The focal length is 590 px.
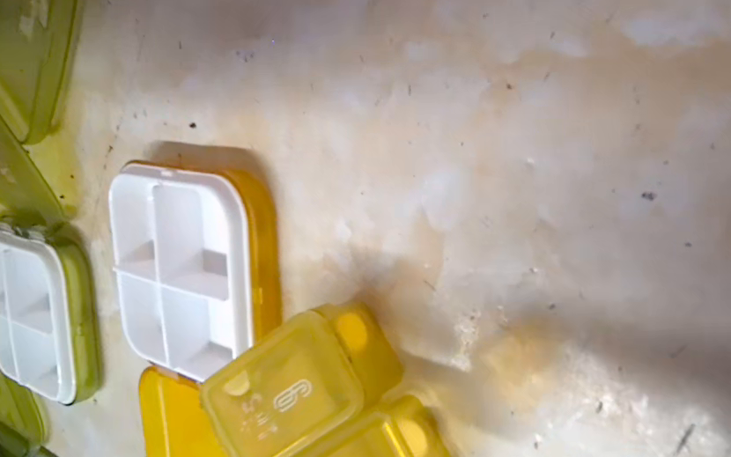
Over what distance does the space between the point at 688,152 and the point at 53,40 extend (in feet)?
0.74

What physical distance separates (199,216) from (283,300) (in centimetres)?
3.5

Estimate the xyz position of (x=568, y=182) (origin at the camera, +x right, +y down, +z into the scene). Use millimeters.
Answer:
(46, -9, 131)

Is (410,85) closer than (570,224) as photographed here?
No

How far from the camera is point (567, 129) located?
0.426ft

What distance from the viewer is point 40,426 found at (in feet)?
1.05

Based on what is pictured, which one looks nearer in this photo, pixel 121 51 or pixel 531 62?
pixel 531 62

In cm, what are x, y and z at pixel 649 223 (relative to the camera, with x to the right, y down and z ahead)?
(6.0, -0.1, 12.0)

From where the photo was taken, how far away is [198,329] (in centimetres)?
19.6

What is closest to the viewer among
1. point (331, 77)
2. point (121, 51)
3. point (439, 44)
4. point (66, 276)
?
point (439, 44)

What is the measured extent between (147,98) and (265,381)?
11.6 centimetres

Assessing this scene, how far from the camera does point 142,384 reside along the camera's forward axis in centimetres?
24.8

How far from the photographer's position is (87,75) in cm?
24.6

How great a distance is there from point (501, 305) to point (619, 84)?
5.4 centimetres

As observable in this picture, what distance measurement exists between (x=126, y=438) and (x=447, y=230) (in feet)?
0.64

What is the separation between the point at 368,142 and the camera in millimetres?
165

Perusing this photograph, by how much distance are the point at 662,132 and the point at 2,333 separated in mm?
292

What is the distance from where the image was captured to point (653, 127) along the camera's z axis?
0.12 meters

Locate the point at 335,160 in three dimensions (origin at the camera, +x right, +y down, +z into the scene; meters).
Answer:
(-0.007, -0.017, 0.173)

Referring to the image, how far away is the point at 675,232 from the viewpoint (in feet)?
0.39

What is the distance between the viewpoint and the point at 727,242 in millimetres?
111

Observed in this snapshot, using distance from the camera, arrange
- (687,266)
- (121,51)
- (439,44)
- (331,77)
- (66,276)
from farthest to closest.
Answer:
(66,276)
(121,51)
(331,77)
(439,44)
(687,266)

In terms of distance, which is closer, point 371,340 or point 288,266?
point 371,340
